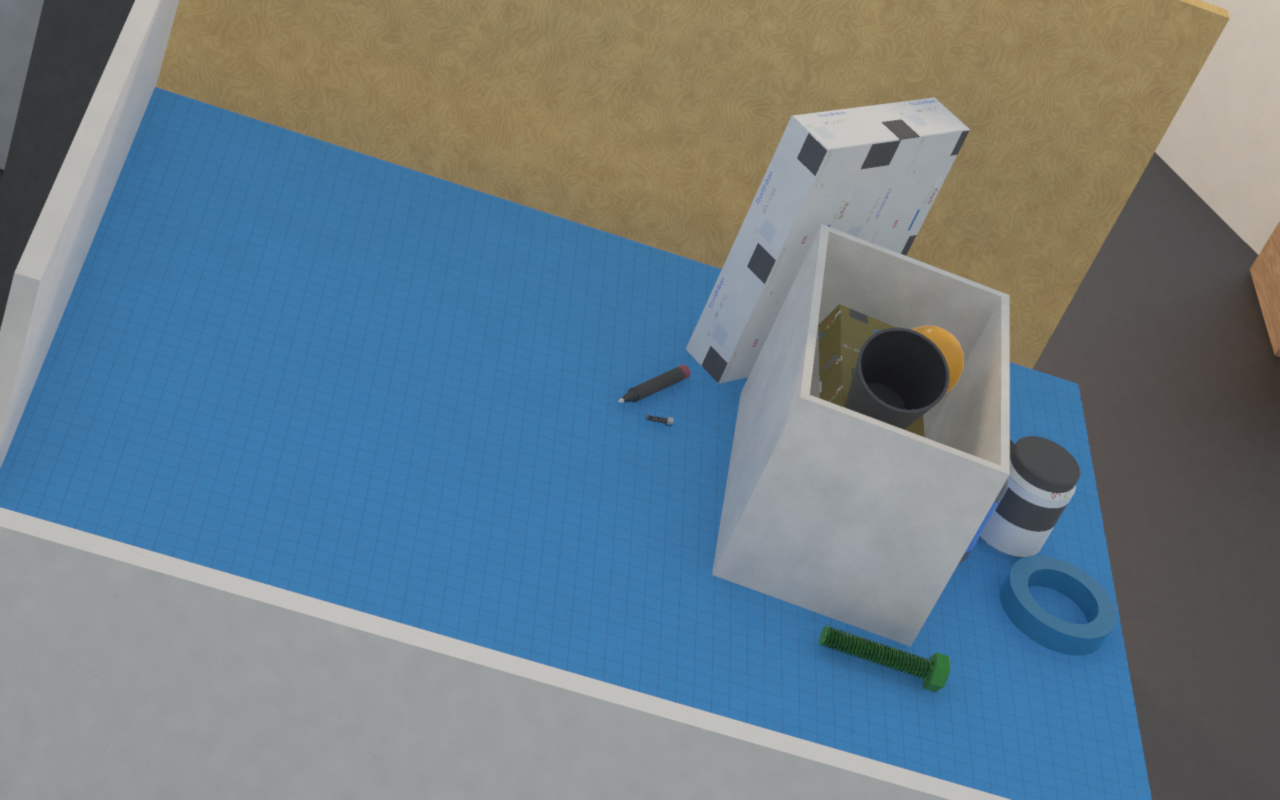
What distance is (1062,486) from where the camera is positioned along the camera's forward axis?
7.920 feet

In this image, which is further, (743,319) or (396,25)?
(396,25)

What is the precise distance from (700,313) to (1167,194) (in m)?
2.762

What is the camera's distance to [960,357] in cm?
232.6

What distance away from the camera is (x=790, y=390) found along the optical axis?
2222 mm

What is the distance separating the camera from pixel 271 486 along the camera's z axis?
2.166 m

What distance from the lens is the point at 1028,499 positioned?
2420mm

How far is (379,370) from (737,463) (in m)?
0.356

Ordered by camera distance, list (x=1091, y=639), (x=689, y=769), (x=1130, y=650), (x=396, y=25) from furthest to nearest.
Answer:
(x=1130, y=650), (x=396, y=25), (x=1091, y=639), (x=689, y=769)

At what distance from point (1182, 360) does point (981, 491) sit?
255.1cm

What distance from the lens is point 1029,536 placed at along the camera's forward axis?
2447 mm

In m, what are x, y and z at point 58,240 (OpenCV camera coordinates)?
(-0.456, -0.125, 1.927)

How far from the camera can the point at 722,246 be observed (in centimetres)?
289.1

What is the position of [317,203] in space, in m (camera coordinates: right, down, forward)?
(-0.332, -0.202, 2.528)

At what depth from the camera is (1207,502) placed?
4280mm

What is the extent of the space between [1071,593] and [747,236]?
18.91 inches

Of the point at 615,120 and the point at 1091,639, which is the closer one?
the point at 1091,639
